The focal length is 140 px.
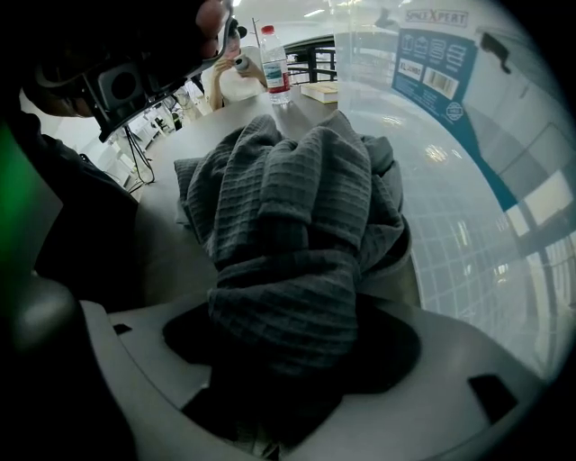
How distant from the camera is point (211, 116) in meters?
0.368

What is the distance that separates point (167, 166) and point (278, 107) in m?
0.338

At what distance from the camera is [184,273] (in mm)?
136

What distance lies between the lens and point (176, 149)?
29.7cm

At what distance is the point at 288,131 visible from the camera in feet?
0.780

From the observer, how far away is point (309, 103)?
0.980 ft

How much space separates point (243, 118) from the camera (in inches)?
11.85

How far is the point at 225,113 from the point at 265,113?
0.176 meters

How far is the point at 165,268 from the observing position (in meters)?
0.142

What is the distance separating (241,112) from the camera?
0.325 metres

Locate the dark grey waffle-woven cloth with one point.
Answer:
[297, 217]

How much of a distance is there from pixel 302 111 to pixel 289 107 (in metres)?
0.051

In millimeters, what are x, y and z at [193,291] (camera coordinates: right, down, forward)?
(-111, 76, 131)

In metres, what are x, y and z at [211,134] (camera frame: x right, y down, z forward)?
(-0.202, -0.243, 0.288)

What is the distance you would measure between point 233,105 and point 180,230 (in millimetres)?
501
